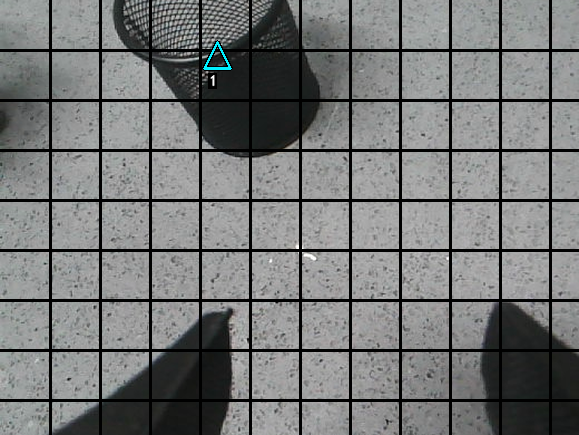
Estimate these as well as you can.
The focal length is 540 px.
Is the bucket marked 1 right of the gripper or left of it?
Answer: left
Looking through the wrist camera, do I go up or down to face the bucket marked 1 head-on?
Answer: up
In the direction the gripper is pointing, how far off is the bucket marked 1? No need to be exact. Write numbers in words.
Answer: sixteen centimetres
